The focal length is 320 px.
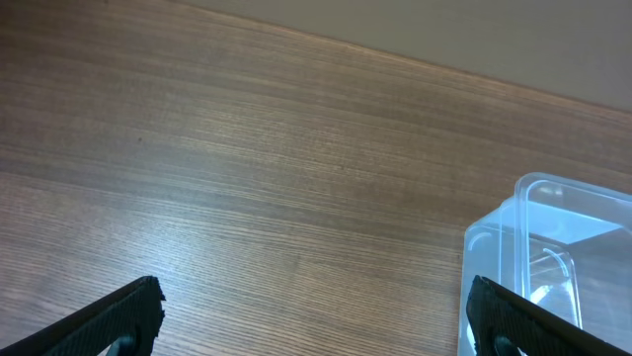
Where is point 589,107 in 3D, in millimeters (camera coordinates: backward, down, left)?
(-411, -93, -353)

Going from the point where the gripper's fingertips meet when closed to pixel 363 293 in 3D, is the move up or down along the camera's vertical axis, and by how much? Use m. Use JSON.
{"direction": "down", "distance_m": 0.069}

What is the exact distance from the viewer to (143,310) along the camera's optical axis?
0.09 m

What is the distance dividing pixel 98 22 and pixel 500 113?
511mm

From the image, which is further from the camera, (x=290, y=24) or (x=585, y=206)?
(x=290, y=24)

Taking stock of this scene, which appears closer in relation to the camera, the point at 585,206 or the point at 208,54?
the point at 585,206

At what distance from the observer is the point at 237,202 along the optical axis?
0.32 m

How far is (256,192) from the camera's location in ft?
1.05

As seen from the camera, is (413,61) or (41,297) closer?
(41,297)

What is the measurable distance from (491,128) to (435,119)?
2.68 inches

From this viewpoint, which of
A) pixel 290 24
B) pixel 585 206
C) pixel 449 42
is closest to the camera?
pixel 585 206

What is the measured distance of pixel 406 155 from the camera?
0.35 metres

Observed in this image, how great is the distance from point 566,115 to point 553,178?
8.99 inches

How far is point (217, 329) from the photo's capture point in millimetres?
267

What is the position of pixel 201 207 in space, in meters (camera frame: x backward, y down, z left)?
(-0.310, 0.027, 0.111)

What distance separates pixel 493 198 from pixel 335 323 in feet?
0.70

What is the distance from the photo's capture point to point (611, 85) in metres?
0.39

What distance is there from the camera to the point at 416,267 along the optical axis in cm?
30.4

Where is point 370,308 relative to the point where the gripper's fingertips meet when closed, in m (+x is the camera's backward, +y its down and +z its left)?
(-0.190, 0.081, -0.049)

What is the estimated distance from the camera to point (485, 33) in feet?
1.19

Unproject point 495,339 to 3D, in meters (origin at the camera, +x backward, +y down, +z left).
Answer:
(-0.082, 0.041, -0.046)

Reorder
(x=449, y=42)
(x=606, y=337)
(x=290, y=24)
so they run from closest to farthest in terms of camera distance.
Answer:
(x=606, y=337), (x=449, y=42), (x=290, y=24)

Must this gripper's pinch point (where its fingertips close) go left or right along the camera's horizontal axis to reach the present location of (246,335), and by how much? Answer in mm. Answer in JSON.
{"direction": "left", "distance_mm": 58}

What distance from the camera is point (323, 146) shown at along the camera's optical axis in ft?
1.15

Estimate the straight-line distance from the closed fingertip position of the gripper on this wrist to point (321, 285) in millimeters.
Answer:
204

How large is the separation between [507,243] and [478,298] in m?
0.17

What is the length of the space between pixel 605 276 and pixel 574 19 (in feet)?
0.86
